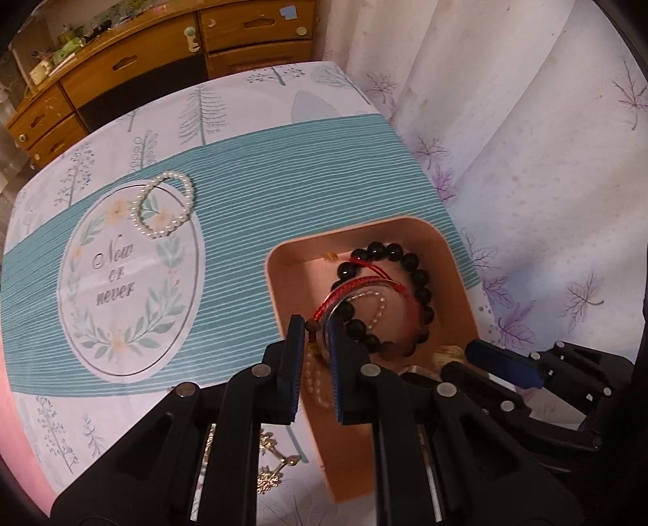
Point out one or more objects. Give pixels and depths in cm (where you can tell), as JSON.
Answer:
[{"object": "teal placemat", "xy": [284, 182], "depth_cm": 22.3}, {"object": "red cord", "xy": [344, 287]}, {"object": "pearl bracelet", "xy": [164, 204]}, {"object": "tablecloth", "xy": [61, 425]}]

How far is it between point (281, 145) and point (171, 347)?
0.713 feet

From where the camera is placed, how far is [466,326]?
0.15 m

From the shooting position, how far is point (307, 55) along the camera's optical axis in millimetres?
621

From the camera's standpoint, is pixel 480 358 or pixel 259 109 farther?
pixel 259 109

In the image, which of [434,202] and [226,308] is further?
[434,202]

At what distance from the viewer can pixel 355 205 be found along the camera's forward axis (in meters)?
0.22

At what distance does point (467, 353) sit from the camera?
0.434 ft

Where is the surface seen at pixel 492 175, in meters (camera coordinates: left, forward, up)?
(-0.218, 0.243, 0.098)

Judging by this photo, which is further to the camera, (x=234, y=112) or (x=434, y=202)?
(x=234, y=112)

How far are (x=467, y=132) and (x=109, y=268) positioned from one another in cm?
52.6

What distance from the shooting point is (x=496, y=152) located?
225mm

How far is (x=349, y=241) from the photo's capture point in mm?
178

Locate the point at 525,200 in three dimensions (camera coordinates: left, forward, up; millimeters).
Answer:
(-245, 212, 64)

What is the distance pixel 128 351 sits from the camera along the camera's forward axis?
0.510 feet

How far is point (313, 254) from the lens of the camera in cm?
18.3

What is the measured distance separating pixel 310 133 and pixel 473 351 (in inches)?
9.95

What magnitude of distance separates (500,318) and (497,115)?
340 mm
